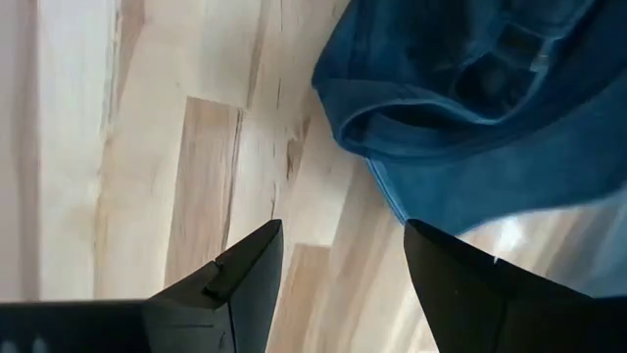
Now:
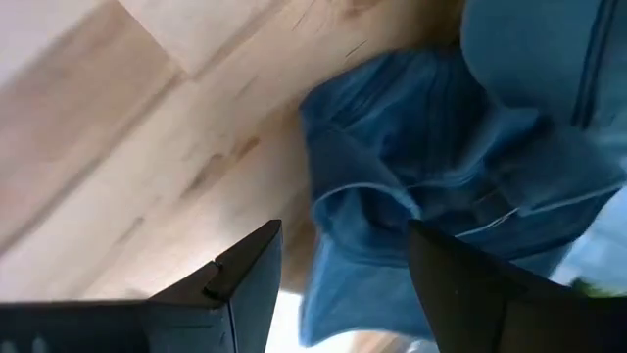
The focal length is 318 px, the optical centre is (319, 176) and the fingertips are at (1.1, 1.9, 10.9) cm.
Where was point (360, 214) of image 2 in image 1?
[402, 126]
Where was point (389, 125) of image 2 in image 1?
[403, 39]
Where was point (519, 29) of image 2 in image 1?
out of view
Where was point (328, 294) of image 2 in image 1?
[421, 200]
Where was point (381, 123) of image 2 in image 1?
[394, 43]
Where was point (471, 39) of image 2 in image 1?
out of view
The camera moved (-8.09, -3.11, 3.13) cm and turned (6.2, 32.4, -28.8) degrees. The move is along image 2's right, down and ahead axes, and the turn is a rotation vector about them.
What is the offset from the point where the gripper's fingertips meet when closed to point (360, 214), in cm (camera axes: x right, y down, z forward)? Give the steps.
Match in image 1: (402, 126)
Lens distortion: small
Corrected for the turn = (402, 126) rotated by (-6.2, -32.4, 28.8) degrees = (230, 161)
Shift in x = 230 - 360 = -130 px
Pixels from centre = 230 - 319 = -89 px
Depth = (focal length * move right - pixels from centre * move ahead) / shift = (318 * (-8.09) - (-89) * 3.13) / (-130) = (-2572.62 - (-278.57)) / (-130) = -2294.05 / (-130) = 17.6 cm
Right of the camera = (x - centre x) * depth / focal length = (360 - 319) * 17.6 / 318 = 2.3 cm
Down from the camera = (y - centre y) * depth / focal length = (214 - 176) * 17.6 / 318 = 2.1 cm
Offset = (right, down, depth) - fingertips = (2.3, 2.1, 17.6) - (1.1, 1.9, 10.9) = (1.2, 0.2, 6.7) cm
Is that point where the fingertips would close? no
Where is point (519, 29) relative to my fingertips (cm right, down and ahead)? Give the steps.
Match in image 1: out of view, so can't triangulate
Depth by eye ~ 15.5 cm
Right of the camera ~ 9.9 cm
Down from the camera ~ -7.2 cm
Offset = (right, down, depth) - fingertips = (9.9, -7.2, 15.5) - (1.1, 1.9, 10.9) = (8.8, -9.1, 4.6) cm
Is that point where the fingertips would close? no
